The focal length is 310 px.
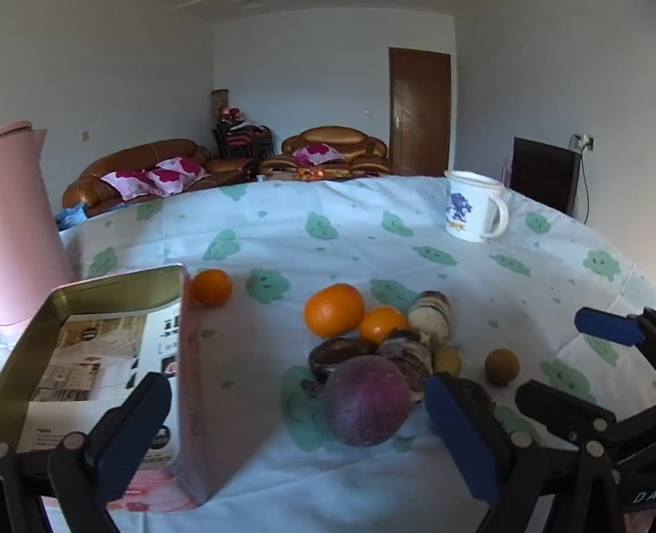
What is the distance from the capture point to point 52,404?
0.142 m

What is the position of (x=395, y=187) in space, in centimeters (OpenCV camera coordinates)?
(12.0, -13.9, 51.9)

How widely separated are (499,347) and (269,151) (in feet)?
14.393

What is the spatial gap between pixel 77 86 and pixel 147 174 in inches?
47.66

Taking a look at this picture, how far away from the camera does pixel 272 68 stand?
377.1 centimetres

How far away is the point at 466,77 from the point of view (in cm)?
313.0

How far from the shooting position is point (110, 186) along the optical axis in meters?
1.956

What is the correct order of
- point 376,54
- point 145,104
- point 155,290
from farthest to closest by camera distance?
1. point 376,54
2. point 145,104
3. point 155,290

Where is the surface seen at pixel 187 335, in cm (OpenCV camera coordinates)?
(-9.4, 4.6, 18.7)

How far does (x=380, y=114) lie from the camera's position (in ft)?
12.849

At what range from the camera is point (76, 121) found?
1813 millimetres

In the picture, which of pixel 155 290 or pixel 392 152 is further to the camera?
pixel 392 152

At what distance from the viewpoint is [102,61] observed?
1.887m

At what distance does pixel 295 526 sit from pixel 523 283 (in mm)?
357

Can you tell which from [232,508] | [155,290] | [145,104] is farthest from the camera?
[145,104]

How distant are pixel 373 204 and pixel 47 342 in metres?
0.478

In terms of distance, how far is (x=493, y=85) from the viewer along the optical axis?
2415 mm

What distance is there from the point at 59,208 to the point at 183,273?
8.790 feet

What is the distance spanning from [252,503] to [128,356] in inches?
6.23

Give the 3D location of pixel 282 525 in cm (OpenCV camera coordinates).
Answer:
(-1.9, 12.4, 10.8)

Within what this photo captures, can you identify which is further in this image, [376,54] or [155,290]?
[376,54]

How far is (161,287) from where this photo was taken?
10.02 inches

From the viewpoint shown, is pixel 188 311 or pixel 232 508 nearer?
pixel 232 508
